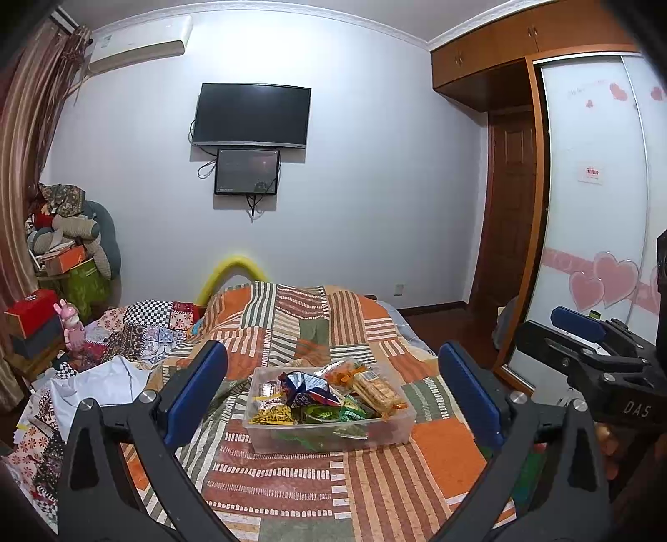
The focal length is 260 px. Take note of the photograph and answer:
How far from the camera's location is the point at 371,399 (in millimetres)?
347

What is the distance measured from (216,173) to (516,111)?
8.170 ft

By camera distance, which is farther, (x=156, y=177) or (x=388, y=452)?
(x=156, y=177)

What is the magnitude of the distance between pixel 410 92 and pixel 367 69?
1.354 feet

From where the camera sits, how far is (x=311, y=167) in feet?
5.256

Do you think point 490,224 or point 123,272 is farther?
point 490,224

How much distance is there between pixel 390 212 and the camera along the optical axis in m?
1.886

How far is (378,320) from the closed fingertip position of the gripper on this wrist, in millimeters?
771

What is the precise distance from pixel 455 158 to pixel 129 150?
2.557m

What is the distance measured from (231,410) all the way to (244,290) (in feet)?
1.873

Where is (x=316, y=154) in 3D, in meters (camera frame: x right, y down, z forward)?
(-0.118, -0.763, 1.590)

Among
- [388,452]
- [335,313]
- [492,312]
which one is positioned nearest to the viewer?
[388,452]

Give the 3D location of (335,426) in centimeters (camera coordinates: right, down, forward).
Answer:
(0.2, 22.0, 31.2)

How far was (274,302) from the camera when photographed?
82.1 centimetres

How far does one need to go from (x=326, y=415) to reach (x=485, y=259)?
231.7cm

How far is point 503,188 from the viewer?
1854mm

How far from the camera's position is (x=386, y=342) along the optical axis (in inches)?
30.86

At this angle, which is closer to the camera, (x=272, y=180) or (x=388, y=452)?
(x=388, y=452)

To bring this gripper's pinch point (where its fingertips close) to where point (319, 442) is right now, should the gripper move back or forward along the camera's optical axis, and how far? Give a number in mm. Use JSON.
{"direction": "forward", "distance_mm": 187}

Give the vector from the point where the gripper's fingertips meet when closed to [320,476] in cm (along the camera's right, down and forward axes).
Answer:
(-2.0, 25.9, 14.4)

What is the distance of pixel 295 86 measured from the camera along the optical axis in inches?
52.43

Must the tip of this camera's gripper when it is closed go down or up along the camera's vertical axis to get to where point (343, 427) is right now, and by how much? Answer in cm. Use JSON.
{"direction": "down", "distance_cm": 19.3}

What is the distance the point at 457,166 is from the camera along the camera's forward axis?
198.1 cm

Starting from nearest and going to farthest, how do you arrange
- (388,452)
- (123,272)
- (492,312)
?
(388,452)
(123,272)
(492,312)

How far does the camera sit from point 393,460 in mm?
304

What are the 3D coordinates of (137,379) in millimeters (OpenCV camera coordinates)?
(-582, 324, 538)

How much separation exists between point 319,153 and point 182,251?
43.81 inches
